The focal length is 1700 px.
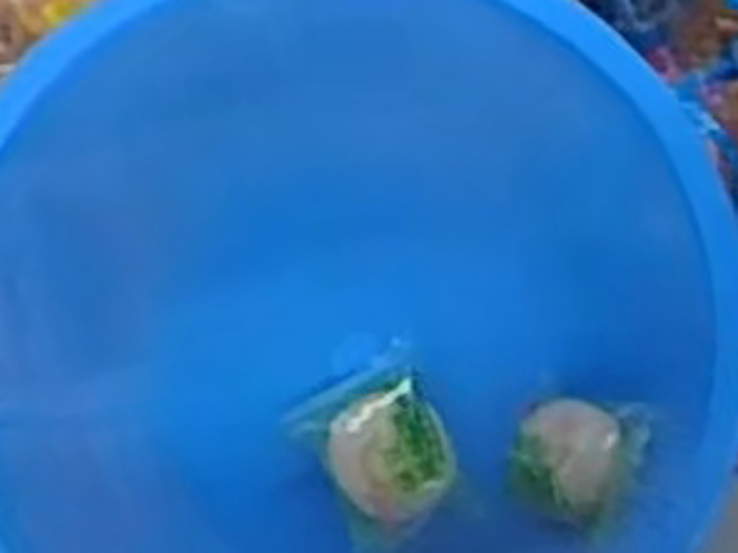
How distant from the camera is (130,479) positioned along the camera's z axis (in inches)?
33.01

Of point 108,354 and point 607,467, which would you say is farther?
point 108,354

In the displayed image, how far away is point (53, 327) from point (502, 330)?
0.213m

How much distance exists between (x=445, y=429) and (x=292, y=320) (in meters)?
0.091

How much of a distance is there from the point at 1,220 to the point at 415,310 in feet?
0.645

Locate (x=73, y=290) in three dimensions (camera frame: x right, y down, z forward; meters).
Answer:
(-0.139, 0.007, 0.832)

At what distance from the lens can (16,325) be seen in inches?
32.78

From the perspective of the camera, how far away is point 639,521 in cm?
74.6

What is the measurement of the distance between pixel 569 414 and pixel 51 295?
25.3 cm

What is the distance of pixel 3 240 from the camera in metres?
0.828

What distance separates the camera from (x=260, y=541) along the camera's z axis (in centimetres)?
83.4

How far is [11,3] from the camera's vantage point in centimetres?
79.8

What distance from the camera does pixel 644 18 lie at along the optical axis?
853mm

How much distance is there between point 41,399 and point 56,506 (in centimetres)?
5.2

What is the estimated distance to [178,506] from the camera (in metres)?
0.838

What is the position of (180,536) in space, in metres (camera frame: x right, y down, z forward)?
(-0.090, 0.126, 0.836)

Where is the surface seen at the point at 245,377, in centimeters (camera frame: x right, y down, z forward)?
(-5.9, 4.9, 83.6)

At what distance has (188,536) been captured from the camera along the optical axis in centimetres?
83.6

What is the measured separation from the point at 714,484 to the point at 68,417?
314mm
